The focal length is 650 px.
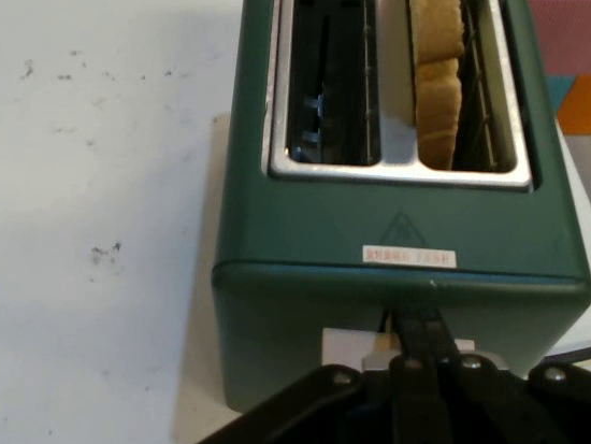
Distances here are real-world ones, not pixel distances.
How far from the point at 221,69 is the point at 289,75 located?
231mm

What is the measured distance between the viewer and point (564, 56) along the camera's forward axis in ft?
3.217

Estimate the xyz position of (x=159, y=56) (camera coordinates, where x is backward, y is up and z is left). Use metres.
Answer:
(-0.478, 0.121, 0.099)

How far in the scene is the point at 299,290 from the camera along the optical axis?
0.210 metres

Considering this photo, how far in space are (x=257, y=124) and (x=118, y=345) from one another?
0.178 metres

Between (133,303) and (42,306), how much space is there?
0.165ft

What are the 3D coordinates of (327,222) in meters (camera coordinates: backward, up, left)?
(-0.217, 0.000, -0.011)

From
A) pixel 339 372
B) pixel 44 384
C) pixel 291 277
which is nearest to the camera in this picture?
pixel 339 372

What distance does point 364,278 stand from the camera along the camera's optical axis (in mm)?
208

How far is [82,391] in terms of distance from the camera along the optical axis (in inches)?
13.53

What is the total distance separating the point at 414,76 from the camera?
0.249 meters

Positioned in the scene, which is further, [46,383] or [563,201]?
[46,383]

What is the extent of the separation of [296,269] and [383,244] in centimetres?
3.0

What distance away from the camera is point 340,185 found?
0.224m

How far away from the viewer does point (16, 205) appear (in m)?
0.406

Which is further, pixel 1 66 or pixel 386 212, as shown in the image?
pixel 1 66

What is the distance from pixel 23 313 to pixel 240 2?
0.287 meters

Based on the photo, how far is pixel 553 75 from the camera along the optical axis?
101.2cm

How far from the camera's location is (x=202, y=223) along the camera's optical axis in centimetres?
40.3

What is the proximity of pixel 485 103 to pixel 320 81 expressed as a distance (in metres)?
0.117

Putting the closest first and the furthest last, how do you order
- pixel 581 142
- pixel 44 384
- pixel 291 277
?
pixel 291 277 < pixel 44 384 < pixel 581 142

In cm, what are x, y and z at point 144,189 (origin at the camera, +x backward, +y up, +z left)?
(-41.5, 2.0, 9.6)

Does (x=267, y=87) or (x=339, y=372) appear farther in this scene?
(x=267, y=87)
